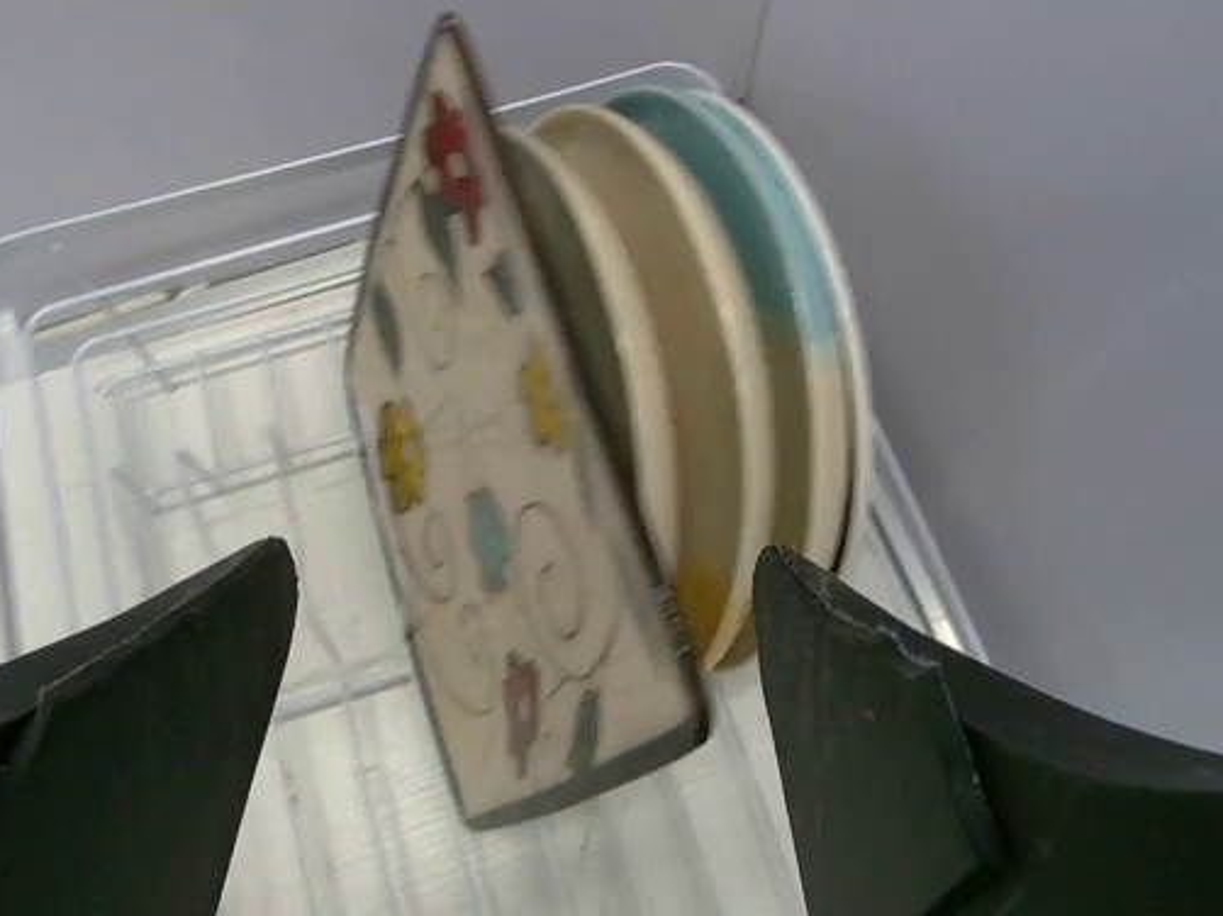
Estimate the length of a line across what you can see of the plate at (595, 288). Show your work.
Real size ≈ 11.3 cm
Opposite edges: (539, 142), (676, 502)
Size in pixels = √((676 − 539)² + (502 − 142)²) = 385 px
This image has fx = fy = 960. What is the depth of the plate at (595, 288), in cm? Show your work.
Depth = focal length × real size ÷ size in pixels = 960 × 11.3 ÷ 385 = 28.2 cm
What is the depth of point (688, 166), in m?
0.28
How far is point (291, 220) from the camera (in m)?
0.49
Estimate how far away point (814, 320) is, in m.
0.26
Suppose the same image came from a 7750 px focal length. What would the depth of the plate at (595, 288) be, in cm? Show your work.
Depth = focal length × real size ÷ size in pixels = 7750 × 11.3 ÷ 385 = 227.5 cm
